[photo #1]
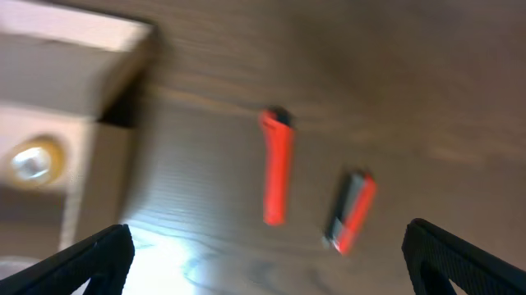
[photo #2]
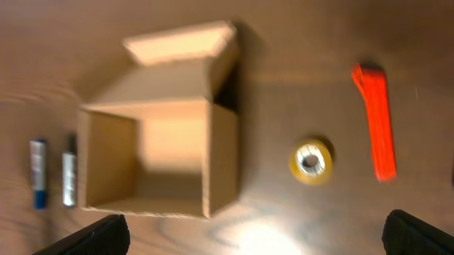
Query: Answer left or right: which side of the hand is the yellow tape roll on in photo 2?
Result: right
